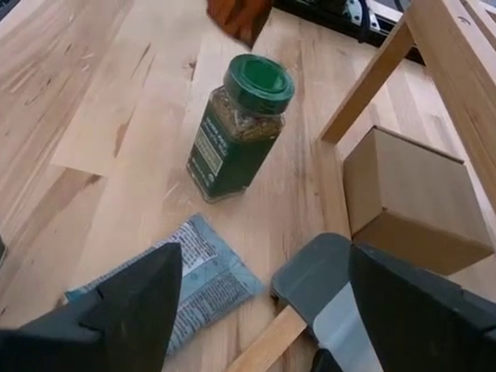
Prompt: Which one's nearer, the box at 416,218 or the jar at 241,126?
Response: jar

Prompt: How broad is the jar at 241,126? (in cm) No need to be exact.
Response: 5

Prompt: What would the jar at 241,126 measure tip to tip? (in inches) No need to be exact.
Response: 4

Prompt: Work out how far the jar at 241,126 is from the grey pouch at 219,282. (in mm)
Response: 101

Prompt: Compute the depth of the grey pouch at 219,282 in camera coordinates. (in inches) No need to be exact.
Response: 9

